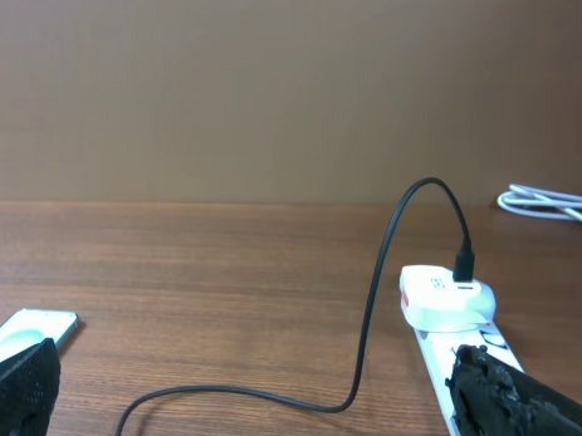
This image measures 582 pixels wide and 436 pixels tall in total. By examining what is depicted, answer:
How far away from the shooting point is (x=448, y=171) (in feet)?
2.065

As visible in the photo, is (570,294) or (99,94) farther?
(99,94)

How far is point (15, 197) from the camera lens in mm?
645

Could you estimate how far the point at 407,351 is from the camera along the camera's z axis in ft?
1.185

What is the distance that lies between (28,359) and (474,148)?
0.637 metres

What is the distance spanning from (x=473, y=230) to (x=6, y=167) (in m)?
0.715

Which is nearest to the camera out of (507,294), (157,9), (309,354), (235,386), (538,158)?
(235,386)

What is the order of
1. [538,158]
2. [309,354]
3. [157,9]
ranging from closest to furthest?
1. [309,354]
2. [157,9]
3. [538,158]

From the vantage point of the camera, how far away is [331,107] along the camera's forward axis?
58.5 centimetres

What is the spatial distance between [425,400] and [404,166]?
1.256ft

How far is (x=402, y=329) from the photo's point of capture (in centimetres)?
38.4

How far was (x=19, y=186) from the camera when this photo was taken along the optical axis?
2.087ft

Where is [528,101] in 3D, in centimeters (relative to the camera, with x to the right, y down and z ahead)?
(32.5, -16.1, 58.4)

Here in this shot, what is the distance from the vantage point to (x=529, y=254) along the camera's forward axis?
51.4 centimetres

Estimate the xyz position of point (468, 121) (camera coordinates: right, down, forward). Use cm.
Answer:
(24.9, -13.7, 59.6)

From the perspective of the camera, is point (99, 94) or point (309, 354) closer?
point (309, 354)

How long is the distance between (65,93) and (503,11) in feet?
1.986

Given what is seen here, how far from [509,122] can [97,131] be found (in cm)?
60.2

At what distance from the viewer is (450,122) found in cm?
59.7

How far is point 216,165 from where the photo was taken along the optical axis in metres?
0.622

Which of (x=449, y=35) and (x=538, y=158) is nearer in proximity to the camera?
(x=449, y=35)

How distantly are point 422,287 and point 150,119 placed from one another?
1.470ft

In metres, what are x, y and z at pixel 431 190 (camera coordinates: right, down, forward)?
(0.212, -0.042, 0.639)
